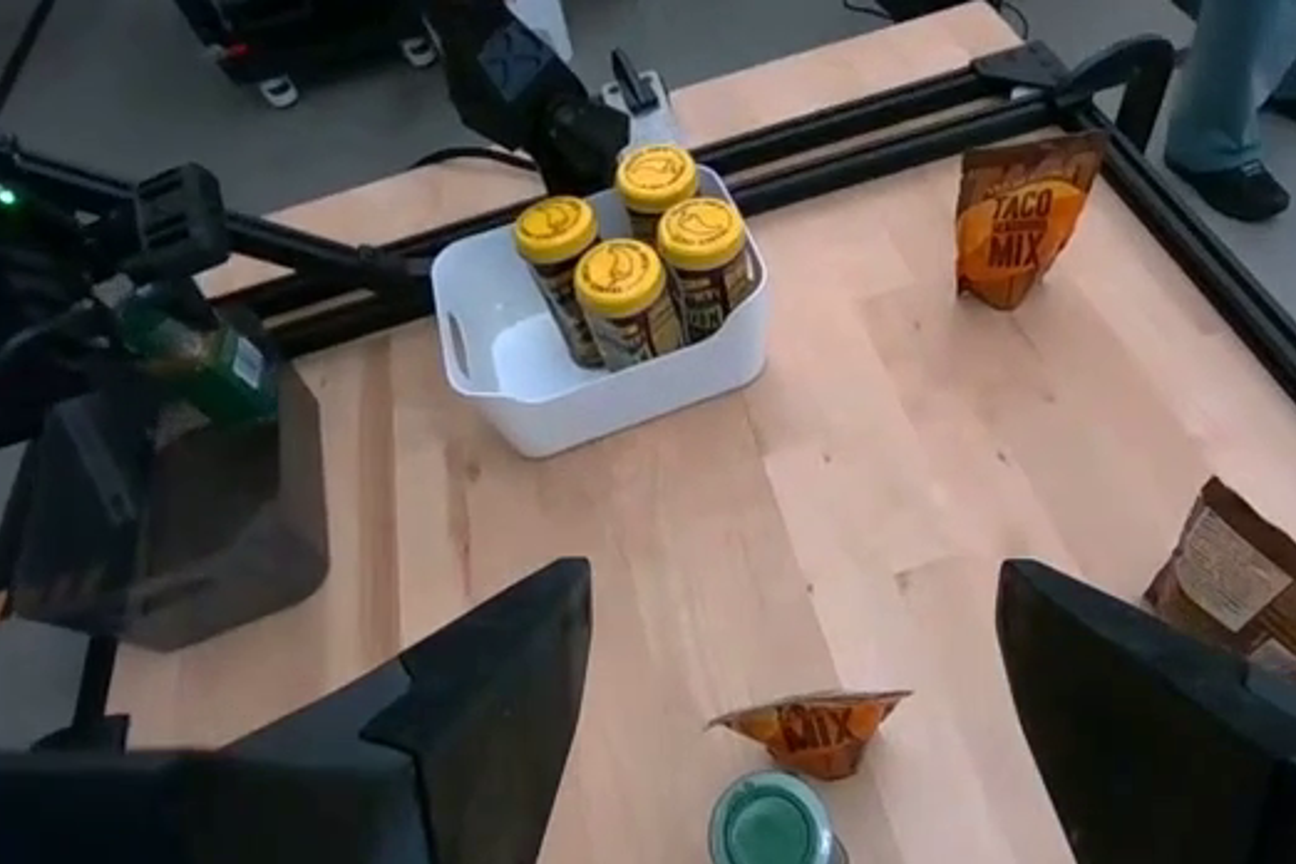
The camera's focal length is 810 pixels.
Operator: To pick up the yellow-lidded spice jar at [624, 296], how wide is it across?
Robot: 0.046 meters
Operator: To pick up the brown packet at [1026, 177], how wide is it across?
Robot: 0.072 meters
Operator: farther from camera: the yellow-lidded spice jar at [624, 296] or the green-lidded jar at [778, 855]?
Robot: The yellow-lidded spice jar
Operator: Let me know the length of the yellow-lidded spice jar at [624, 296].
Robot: 0.069 meters
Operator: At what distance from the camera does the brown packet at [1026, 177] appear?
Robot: 0.450 meters
